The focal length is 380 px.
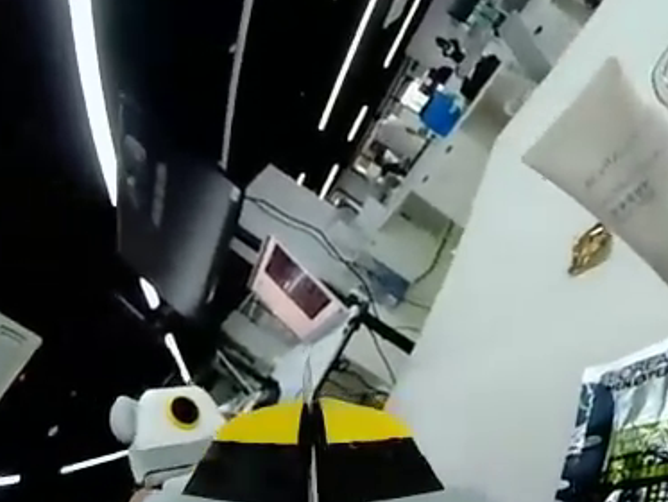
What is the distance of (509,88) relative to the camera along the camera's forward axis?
233.9 centimetres

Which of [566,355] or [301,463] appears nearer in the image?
[301,463]

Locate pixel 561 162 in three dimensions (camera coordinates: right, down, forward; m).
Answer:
(0.092, -0.034, 0.130)

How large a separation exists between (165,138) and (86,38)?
4.548 ft

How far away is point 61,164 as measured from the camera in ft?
7.084

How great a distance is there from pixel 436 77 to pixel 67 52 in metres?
4.845

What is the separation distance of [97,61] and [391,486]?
217.8 cm

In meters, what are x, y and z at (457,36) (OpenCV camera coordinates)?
(1.815, -3.031, 4.602)

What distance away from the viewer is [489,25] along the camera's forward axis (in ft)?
13.328

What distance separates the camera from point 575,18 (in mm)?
1595

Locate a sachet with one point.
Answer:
(634, 474)

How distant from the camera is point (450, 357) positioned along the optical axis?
54.1 centimetres

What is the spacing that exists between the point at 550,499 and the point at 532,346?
0.186 m

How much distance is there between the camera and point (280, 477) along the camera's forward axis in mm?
69

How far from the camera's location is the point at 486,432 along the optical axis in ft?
1.104

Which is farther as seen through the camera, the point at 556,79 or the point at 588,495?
the point at 556,79

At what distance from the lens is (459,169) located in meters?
2.704

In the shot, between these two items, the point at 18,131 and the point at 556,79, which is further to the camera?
the point at 18,131

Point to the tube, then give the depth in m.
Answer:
(616, 185), 0.118 m
